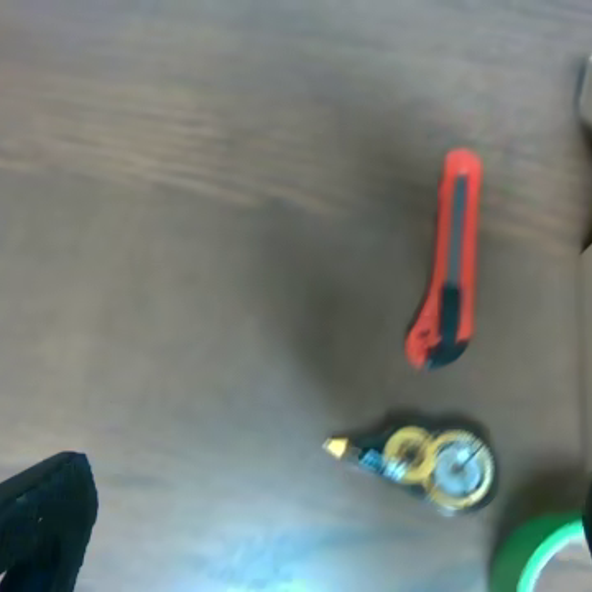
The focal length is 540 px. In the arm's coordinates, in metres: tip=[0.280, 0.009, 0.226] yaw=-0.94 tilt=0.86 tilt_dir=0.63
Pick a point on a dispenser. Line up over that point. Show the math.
Dispenser: at (423, 464)
Going straight down, the gripper lands at: (332, 512)
Gap right in the image ≈ 0.052 m
Gap up in the image ≈ 0.026 m
Image right, in the arm's axes = (cos(yaw), sin(yaw)) = (cos(-0.94), sin(-0.94)) = (0.590, -0.808)
Image up, in the arm's axes = (-sin(yaw), cos(yaw)) = (0.808, 0.590)
Move = gap right × image right + gap up × image up = 0.052 × (0.590, -0.808) + 0.026 × (0.808, 0.590) = (0.052, -0.027) m
Target = tip + move = (0.280, 0.009) + (0.052, -0.027) = (0.332, -0.018) m
Distance to move = √(0.052² + (-0.027)²) = 0.059 m
Already lined up (within 0.02 m)? 0.059 ≥ 0.02, so no
